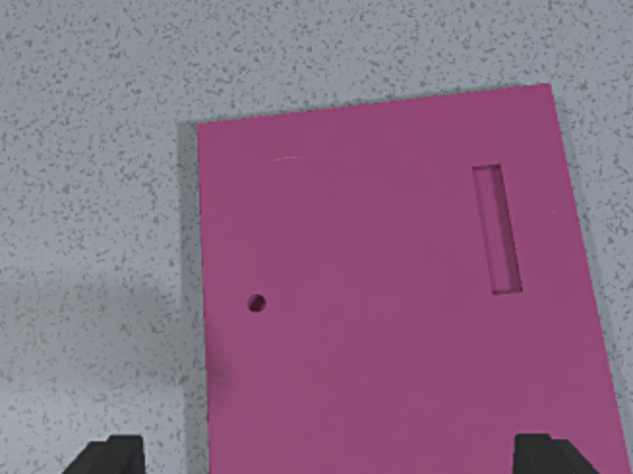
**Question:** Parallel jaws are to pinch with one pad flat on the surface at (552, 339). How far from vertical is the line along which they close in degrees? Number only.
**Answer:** 0

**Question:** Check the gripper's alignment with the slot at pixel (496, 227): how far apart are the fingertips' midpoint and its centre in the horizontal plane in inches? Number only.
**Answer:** 4

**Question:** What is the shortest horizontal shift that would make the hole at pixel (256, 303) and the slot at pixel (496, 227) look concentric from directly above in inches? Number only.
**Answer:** 3

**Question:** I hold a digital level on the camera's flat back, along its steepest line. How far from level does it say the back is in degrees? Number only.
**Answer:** 21

